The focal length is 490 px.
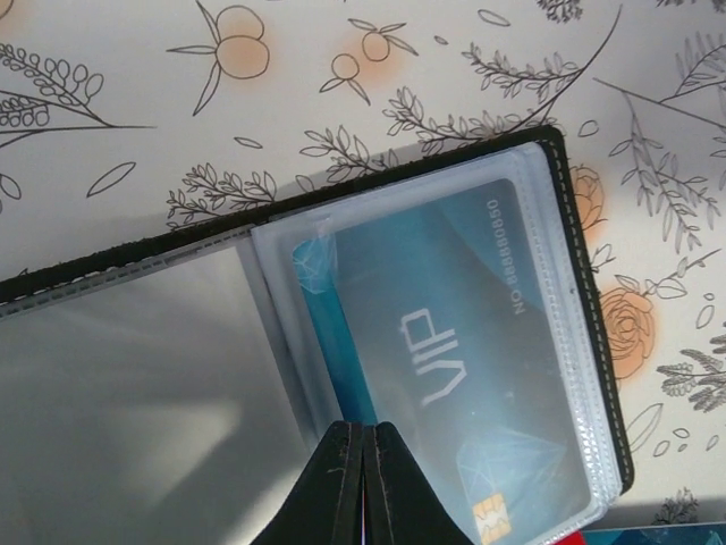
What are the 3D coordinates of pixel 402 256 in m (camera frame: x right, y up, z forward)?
(0.008, 0.003, 0.104)

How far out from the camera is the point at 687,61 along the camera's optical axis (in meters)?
0.143

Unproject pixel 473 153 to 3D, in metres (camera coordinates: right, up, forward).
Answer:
(0.027, 0.029, 0.120)

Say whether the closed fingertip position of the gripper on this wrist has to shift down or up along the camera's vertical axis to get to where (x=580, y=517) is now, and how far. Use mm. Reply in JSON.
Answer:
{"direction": "down", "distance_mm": 27}

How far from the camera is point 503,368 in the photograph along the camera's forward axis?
11.4 centimetres

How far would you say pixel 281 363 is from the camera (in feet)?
0.337

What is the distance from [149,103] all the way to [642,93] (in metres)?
0.129

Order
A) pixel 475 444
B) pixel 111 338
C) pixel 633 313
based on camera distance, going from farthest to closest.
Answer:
1. pixel 633 313
2. pixel 475 444
3. pixel 111 338

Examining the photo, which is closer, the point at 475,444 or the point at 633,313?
the point at 475,444

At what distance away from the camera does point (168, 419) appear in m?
0.096

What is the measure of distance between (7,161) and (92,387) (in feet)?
0.148

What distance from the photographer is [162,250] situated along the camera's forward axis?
0.098 m

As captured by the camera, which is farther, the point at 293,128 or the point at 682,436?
the point at 682,436

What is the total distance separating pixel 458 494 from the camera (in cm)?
11.2

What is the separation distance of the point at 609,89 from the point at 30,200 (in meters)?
0.142

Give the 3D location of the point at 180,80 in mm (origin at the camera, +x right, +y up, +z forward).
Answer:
(-37, 39, 99)

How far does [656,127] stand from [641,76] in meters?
0.015

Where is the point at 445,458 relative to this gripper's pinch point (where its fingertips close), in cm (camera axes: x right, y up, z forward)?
(1.8, -0.7, 1.5)

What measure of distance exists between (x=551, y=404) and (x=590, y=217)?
0.171 ft

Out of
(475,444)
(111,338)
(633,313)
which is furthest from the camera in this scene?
(633,313)

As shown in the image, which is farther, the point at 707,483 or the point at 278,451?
the point at 707,483

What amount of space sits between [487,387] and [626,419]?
0.196 ft

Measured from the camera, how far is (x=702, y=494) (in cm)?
15.5

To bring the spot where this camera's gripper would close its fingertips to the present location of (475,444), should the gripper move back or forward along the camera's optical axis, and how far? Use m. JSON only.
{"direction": "forward", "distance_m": 0.017}

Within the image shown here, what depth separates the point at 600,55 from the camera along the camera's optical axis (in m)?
0.132

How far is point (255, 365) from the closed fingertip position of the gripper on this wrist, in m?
0.028

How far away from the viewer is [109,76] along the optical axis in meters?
0.094
